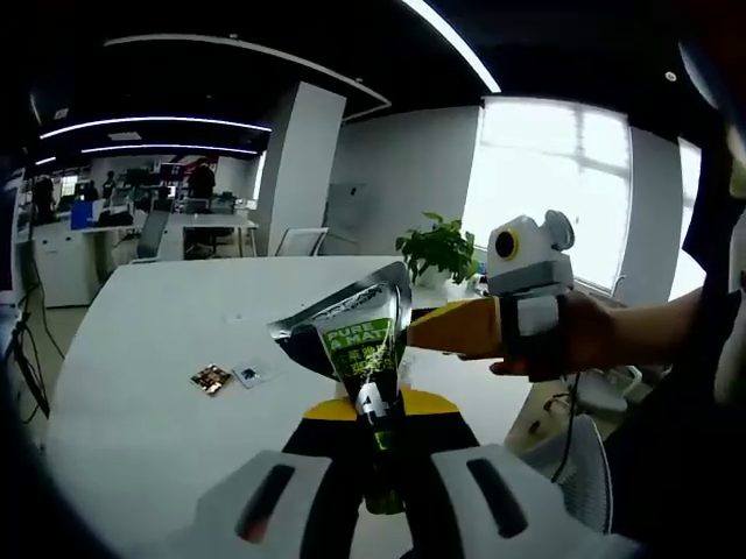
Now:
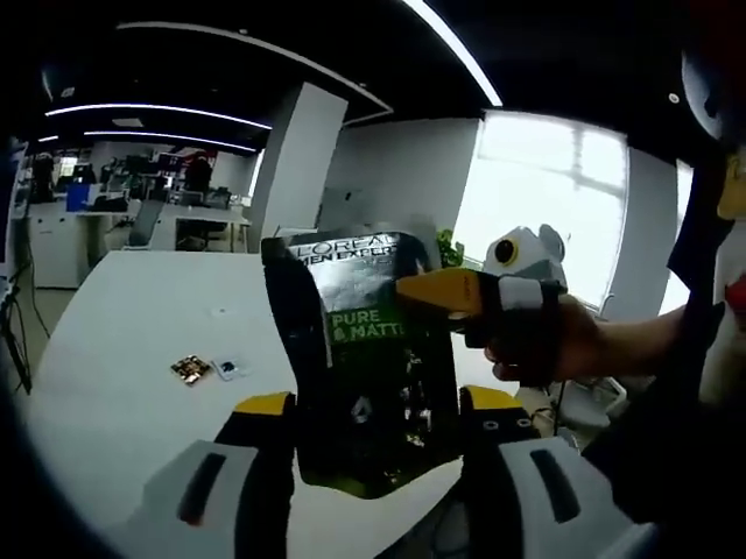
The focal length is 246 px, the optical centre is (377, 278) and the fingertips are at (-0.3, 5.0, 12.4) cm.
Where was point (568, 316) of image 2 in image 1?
[578, 312]
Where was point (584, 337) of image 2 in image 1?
[596, 329]
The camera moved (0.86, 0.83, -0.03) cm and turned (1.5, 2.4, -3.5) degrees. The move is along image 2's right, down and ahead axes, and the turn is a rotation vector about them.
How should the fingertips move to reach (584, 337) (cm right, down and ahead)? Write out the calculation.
Match in image 1: (596, 329)
Lens distortion: too large to triangulate
Depth ≈ 14.2 cm
Right of the camera ≈ 16.8 cm
Down from the camera ≈ 4.8 cm
Offset = (right, down, depth) − fingertips = (16.8, 4.8, 14.2) − (-0.3, 5.0, 12.4) = (17.1, -0.2, 1.8) cm
Between the fingers? no
